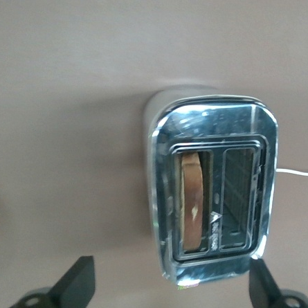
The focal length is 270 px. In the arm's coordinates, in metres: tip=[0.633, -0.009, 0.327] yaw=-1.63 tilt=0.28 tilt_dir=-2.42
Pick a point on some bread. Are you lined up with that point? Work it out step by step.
Bread: at (191, 201)
Spot straight below the gripper: (155, 179)
Gap right in the picture ≈ 0.039 m
Gap up in the picture ≈ -0.027 m
Picture right, in the arm's axes = (cos(yaw), sin(yaw)) = (cos(-1.63), sin(-1.63)) = (-0.059, -0.998)
Picture up, in the arm's axes = (-sin(yaw), cos(yaw)) = (0.998, -0.059)
Move = gap right · picture right + gap up · picture up = 0.039 · (-0.059, -0.998) + (-0.027) · (0.998, -0.059) = (-0.029, -0.037) m
Target = tip + move = (0.633, -0.009) + (-0.029, -0.037) = (0.604, -0.046) m
Length of the move = √((-0.029)² + (-0.037)²) = 0.047 m
Lined up (within 0.02 m)? 0.047 ≥ 0.02, so no
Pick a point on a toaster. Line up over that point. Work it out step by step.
Toaster: at (208, 267)
Spot straight below the gripper: (155, 179)
Gap right in the picture ≈ 0.065 m
Gap up in the picture ≈ -0.134 m
Picture right, in the arm's axes = (cos(yaw), sin(yaw)) = (cos(-1.63), sin(-1.63)) = (-0.059, -0.998)
Picture up, in the arm's axes = (-sin(yaw), cos(yaw)) = (0.998, -0.059)
Move = gap right · picture right + gap up · picture up = 0.065 · (-0.059, -0.998) + (-0.134) · (0.998, -0.059) = (-0.138, -0.057) m
Target = tip + move = (0.633, -0.009) + (-0.138, -0.057) = (0.495, -0.066) m
Length of the move = √((-0.138)² + (-0.057)²) = 0.149 m
Lined up already (within 0.02 m)? 0.149 ≥ 0.02, so no
